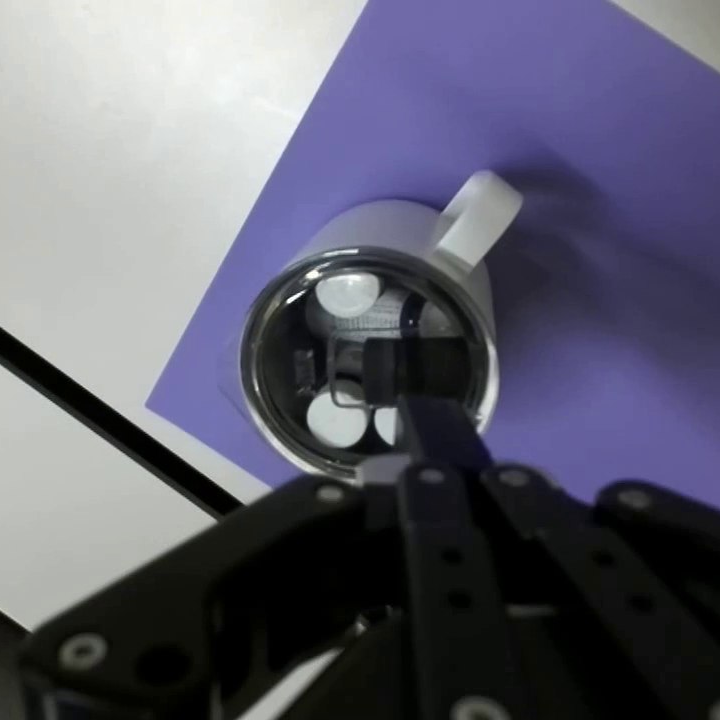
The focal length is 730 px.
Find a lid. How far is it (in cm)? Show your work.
Location: (365, 328)
Endpoints: (245, 400), (477, 312)
Apparent size = √((477 - 245)² + (400 - 312)²) = 248 px
Real size ≈ 8.4 cm
Depth = focal length × real size / apparent size = 730 × 8.4 / 248 = 24.7 cm
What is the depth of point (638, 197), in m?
0.295
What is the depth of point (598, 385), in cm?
32.7
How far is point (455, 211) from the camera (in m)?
0.254
